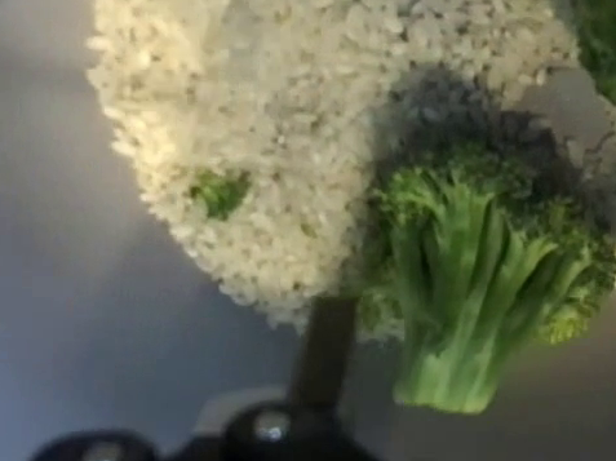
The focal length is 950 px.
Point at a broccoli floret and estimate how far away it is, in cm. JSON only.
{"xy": [496, 265], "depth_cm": 21.1}
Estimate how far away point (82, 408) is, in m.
0.185
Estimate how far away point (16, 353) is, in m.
0.175
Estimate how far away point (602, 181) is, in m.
0.227
